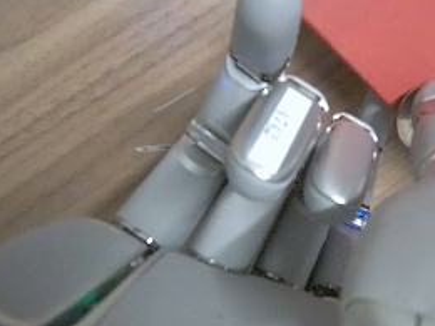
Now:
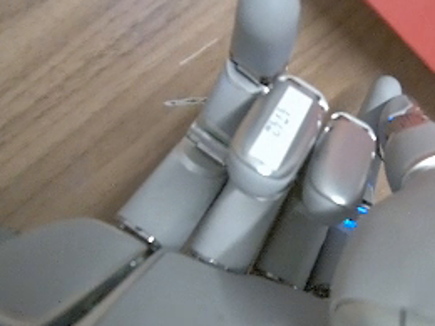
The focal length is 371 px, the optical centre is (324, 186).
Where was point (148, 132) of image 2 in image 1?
[118, 177]
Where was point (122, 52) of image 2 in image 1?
[96, 97]
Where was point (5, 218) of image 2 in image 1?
out of view
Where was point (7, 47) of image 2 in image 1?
out of view
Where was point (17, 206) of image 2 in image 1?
out of view
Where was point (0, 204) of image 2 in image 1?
out of view
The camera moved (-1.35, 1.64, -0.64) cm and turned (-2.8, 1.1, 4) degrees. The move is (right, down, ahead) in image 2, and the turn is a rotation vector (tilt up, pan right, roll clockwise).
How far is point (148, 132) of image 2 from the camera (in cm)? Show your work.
In image 1: (118, 177)
Lens distortion: small, but non-square pixels can throw off triangulation
Depth by eye ≈ 16.0 cm
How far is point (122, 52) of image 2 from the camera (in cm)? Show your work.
In image 1: (96, 97)
Lens distortion: small, but non-square pixels can throw off triangulation
Depth by eye ≈ 14.6 cm
